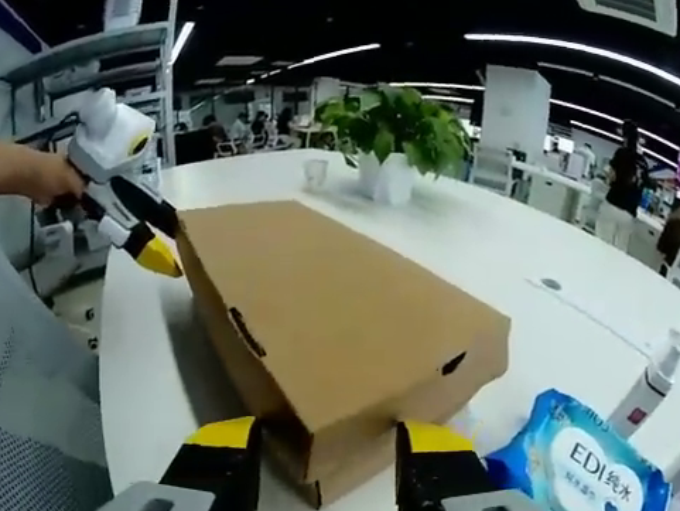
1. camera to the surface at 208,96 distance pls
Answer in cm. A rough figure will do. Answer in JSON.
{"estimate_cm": 531}
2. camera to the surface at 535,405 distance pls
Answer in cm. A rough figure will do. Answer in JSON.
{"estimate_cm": 17}
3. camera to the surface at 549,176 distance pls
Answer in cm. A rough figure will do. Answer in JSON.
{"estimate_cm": 245}
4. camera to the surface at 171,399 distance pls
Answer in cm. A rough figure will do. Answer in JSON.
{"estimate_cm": 20}
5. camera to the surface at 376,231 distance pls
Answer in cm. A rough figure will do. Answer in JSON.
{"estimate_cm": 55}
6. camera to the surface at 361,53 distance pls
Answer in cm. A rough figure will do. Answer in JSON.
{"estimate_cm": 498}
